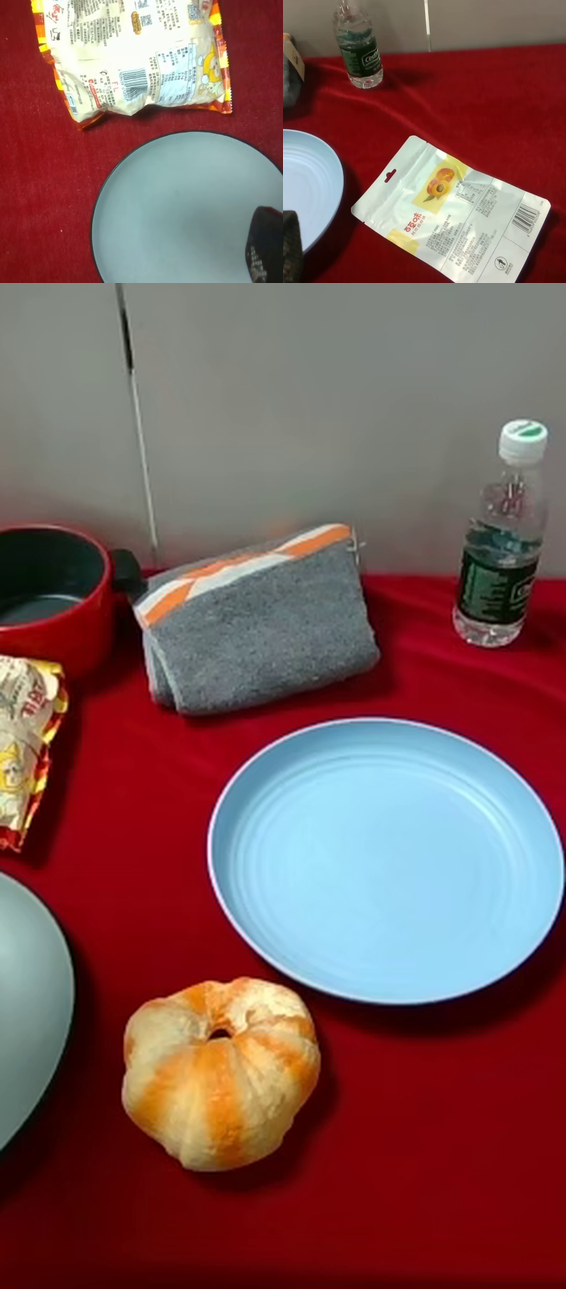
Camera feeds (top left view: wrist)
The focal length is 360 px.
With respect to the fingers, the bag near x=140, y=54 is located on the right.
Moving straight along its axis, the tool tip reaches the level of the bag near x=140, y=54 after 25 centimeters.
